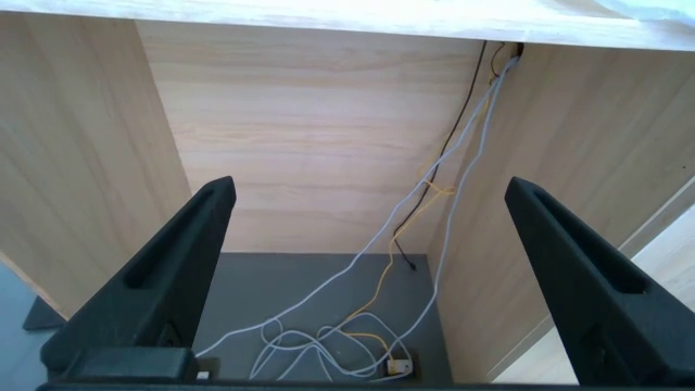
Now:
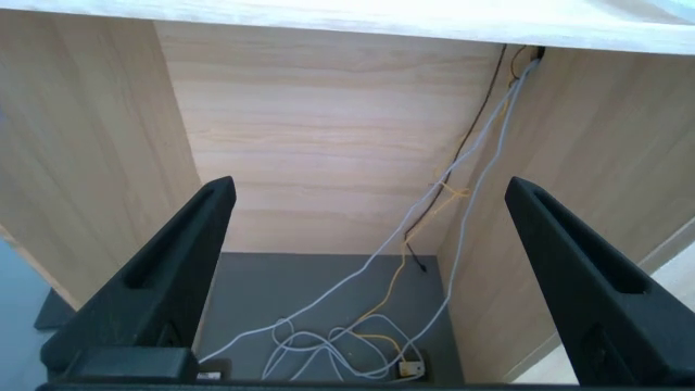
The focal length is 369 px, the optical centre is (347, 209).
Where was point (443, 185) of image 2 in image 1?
[429, 183]
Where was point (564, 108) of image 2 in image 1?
[541, 105]
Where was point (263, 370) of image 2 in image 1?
[251, 370]
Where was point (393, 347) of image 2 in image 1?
[381, 345]
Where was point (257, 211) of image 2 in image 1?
[243, 211]
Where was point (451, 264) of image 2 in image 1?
[439, 262]
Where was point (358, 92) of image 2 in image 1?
[341, 92]
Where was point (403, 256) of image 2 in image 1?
[391, 255]
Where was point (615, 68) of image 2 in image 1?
[587, 66]
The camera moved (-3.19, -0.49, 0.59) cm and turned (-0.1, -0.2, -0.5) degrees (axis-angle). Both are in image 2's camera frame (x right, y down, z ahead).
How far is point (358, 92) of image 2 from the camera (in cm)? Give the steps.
Same point in image 1: (341, 92)
Lens distortion: small
Corrected for the turn = (341, 92) rotated by (0.1, 0.2, 0.5) degrees = (343, 91)
Disparity in x = 343 − 358 = -15 px
Pixels from centre = 343 − 347 = -4 px
Depth = (focal length × move right − pixels from centre × move ahead) ÷ disparity = (369 × (-3.19) − (-4) × 0.59) ÷ (-15) = (-1177.11 − (-2.36)) ÷ (-15) = -1174.75 ÷ (-15) = 78.3 cm
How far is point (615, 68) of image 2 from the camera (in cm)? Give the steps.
Same point in image 1: (587, 66)
Lens distortion: small
Corrected for the turn = (587, 66) rotated by (0.1, 0.2, 0.5) degrees = (590, 67)
Disparity in x = 590 − 615 = -25 px
Pixels from centre = 590 − 347 = 243 px
Depth = (focal length × move right − pixels from centre × move ahead) ÷ disparity = (369 × (-3.19) − 243 × 0.59) ÷ (-25) = (-1177.11 − 143.37) ÷ (-25) = -1320.48 ÷ (-25) = 52.8 cm
